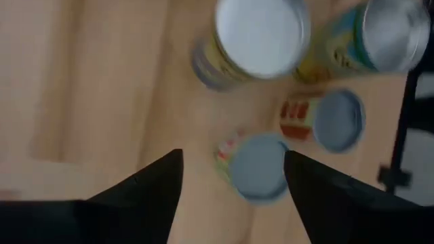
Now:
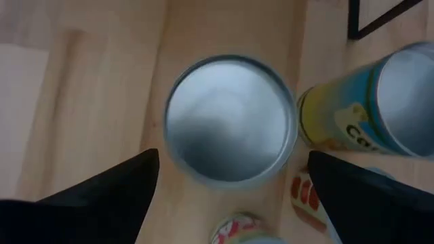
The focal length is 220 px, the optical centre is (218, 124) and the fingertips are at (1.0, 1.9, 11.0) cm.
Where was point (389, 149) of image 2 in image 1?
[366, 69]
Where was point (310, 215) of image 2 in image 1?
[296, 127]
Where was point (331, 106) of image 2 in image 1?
[324, 36]
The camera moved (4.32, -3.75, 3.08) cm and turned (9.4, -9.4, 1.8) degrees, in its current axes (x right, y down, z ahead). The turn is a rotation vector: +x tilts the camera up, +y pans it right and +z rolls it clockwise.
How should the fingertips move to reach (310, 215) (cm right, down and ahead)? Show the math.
In image 1: (296, 127)
Lens distortion: small
Without the rotation = (296, 127) rotated by (-9.4, 9.4, -1.8) degrees = (342, 162)
Disparity in y = 162 − 215 = -53 px
Pixels from centre = 162 − 124 = 38 px
Depth = (focal length × move down − pixels from centre × move ahead) / disparity = (220 × (-3.75) − 38 × 3.08) / (-53) = (-825 − 117.04) / (-53) = -942.04 / (-53) = 17.8 cm
Right of the camera = (x − centre x) × depth / focal length = (310 − 218) × 17.8 / 220 = 7.4 cm
Down from the camera = (y − centre y) × depth / focal length = (215 − 124) × 17.8 / 220 = 7.4 cm
Offset = (right, down, depth) − fingertips = (7.4, 7.4, 17.8) − (1.0, 1.9, 11.0) = (6.4, 5.5, 6.8) cm
Between the fingers? no
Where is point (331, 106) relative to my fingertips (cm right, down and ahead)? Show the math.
In image 1: (324, 36)
Lens distortion: small
Without the rotation = (324, 36) rotated by (-9.4, 9.4, -1.8) degrees = (363, 65)
Disparity in y = 65 − 106 = -41 px
Pixels from centre = 65 − 124 = -59 px
Depth = (focal length × move down − pixels from centre × move ahead) / disparity = (220 × (-3.75) − (-59) × 3.08) / (-41) = (-825 − (-181.72)) / (-41) = -643.28 / (-41) = 15.7 cm
Right of the camera = (x − centre x) × depth / focal length = (331 − 218) × 15.7 / 220 = 8.1 cm
Down from the camera = (y − centre y) × depth / focal length = (106 − 124) × 15.7 / 220 = -1.3 cm
Offset = (right, down, depth) − fingertips = (8.1, -1.3, 15.7) − (1.0, 1.9, 11.0) = (7.1, -3.2, 4.7) cm
Between the fingers? no
